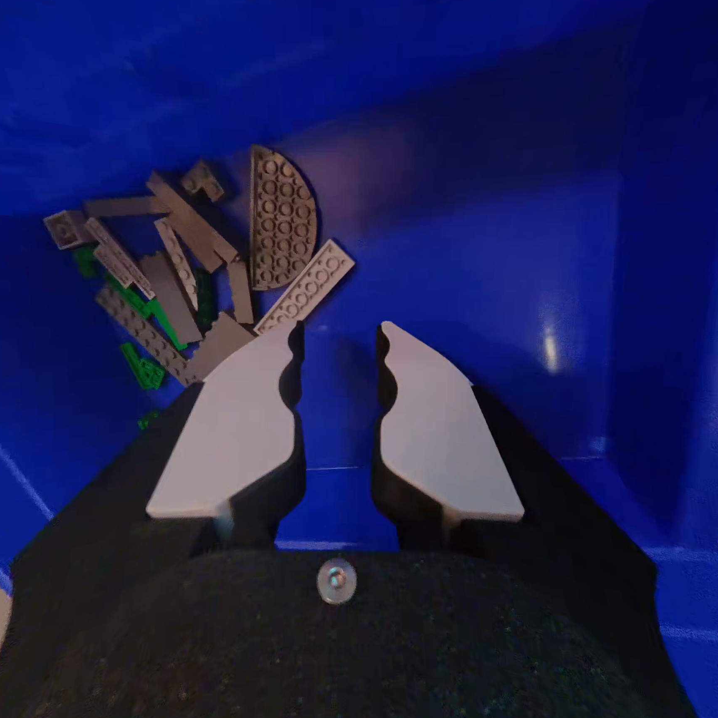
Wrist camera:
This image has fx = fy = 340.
Operator: farther from camera: the spot at pixel [134, 18] or the spot at pixel [496, 215]? Reply in plain English.
Robot: The spot at pixel [496, 215] is farther.
Operator: Depth of the spot at pixel [357, 536] minus depth of the spot at pixel [426, 216]? Reply in plain English.
Robot: 2.9 centimetres behind.
Operator: the spot at pixel [609, 62] or the spot at pixel [428, 624] nearer to camera
Reply in plain English.
Robot: The spot at pixel [428, 624] is closer to the camera.
